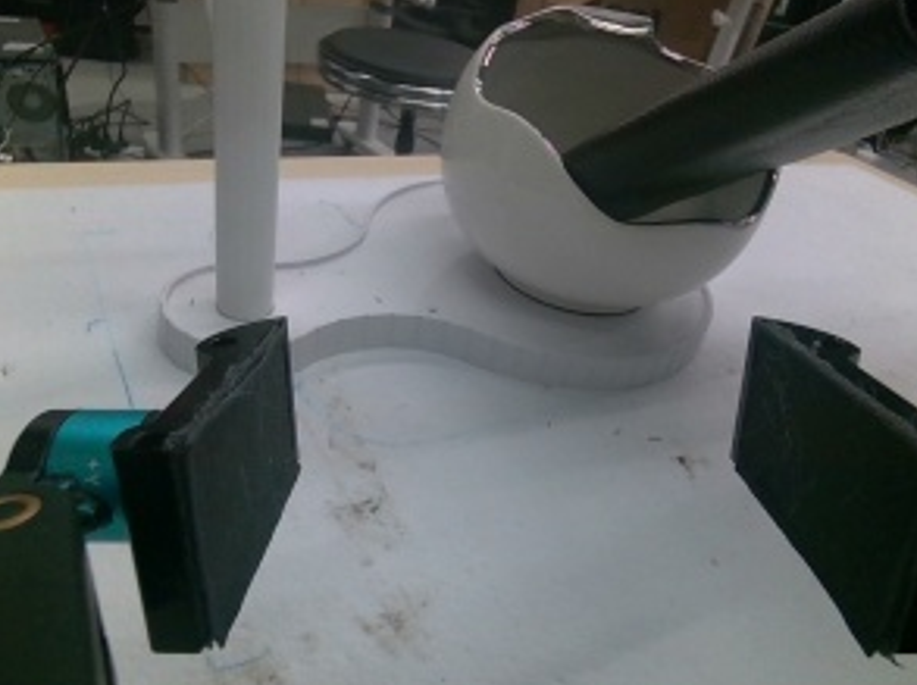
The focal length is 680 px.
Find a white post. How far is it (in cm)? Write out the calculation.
Position in the image: (264, 26)
Edge pixels: (218, 149), (277, 152)
Size in pixels = √((277 - 218)² + (152 - 149)²) = 59 px
Actual size ≈ 1.8 cm
Depth = focal length × actual size / size in pixels = 680 × 1.8 / 59 = 20.7 cm
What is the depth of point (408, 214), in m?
0.344
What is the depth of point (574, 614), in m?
0.187
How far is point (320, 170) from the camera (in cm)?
40.1
